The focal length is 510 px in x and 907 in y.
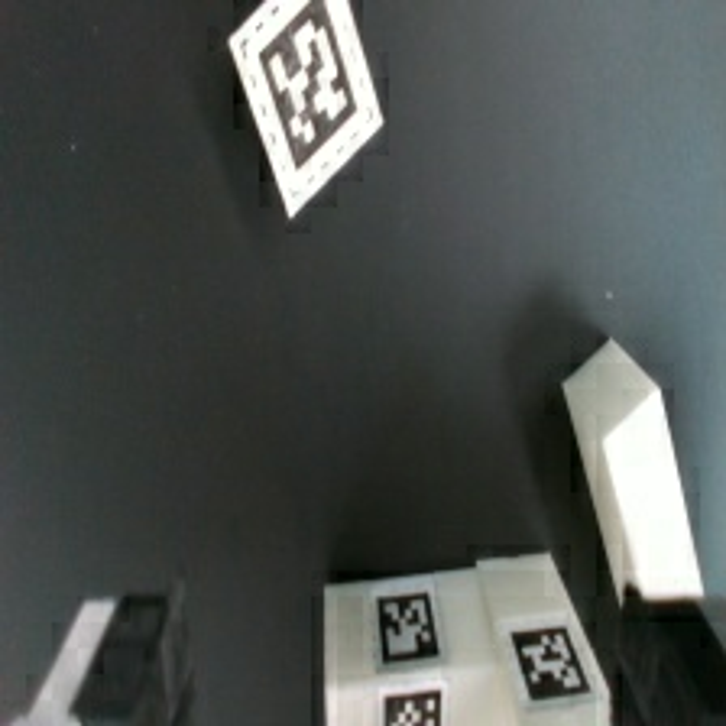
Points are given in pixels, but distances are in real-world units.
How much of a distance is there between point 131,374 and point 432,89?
0.384ft

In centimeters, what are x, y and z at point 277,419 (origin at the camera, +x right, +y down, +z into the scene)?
(-3.3, 1.3, 18.6)

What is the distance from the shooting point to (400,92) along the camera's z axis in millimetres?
169

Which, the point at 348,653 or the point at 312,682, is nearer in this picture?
the point at 348,653

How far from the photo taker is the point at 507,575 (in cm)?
19.8

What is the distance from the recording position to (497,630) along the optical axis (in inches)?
7.12

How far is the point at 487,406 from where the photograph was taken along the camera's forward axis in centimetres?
19.2

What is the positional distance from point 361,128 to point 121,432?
0.107m

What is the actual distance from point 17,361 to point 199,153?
0.075m

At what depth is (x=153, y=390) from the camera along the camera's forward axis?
180 millimetres

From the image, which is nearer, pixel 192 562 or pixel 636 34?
pixel 636 34

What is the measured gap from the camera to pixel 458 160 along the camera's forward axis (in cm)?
17.4

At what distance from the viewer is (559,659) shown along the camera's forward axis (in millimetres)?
172

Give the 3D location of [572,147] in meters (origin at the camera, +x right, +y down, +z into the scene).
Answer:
(0.070, -0.041, 0.177)

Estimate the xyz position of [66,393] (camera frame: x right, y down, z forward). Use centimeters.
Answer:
(-10.4, 0.7, 17.8)

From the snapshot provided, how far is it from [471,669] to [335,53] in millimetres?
120

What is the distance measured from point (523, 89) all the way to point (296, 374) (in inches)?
3.75

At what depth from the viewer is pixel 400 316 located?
0.183m

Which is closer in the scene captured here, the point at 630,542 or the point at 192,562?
the point at 630,542

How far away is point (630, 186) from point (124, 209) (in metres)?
0.173

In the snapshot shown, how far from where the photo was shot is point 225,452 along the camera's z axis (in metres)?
0.186
